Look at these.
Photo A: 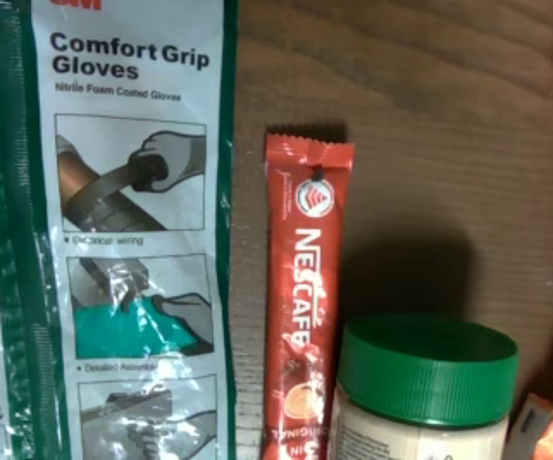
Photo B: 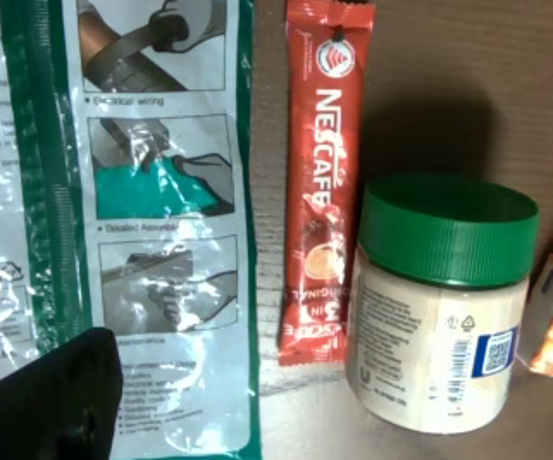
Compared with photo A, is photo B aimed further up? no
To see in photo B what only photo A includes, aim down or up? up
